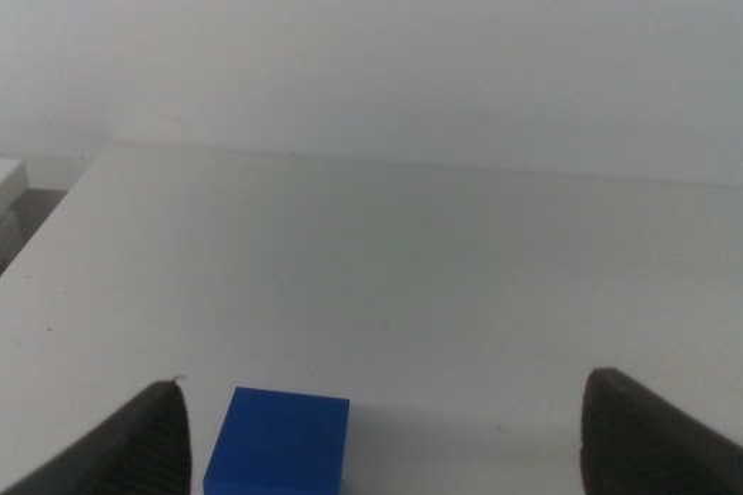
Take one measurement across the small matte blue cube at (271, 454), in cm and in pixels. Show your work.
True size ≈ 5.1 cm
Opposite edges: (214, 449), (342, 462)
Apparent size = sqrt((342 - 214)^2 + (462 - 449)^2) = 129 px
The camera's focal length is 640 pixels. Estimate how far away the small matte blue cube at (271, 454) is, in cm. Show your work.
Distance = focal length * true size / apparent size = 640 * 5.1 / 129 = 25.3 cm
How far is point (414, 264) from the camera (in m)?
0.474
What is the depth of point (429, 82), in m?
0.585
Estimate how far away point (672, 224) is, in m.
0.561
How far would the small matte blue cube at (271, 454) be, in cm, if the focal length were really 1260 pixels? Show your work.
Distance = focal length * true size / apparent size = 1260 * 5.1 / 129 = 49.8 cm
